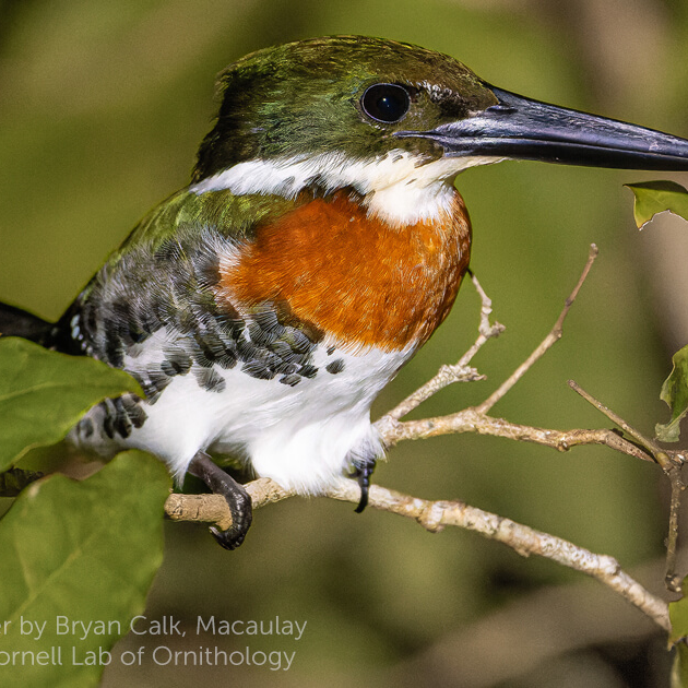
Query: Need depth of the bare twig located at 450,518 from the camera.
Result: I'd say 18.1 cm.
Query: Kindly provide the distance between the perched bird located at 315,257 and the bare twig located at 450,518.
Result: Around 4.6 cm.
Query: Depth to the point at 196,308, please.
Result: Somewhere near 17.5 cm.
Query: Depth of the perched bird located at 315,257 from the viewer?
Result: 17.3 cm or so.
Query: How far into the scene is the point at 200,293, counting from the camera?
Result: The point at 200,293 sits about 17.4 cm away.
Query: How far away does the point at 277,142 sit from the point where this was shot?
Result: 18.0 cm.
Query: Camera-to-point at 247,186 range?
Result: Depth: 18.2 cm.
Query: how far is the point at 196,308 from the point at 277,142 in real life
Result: Estimated: 2.9 cm.
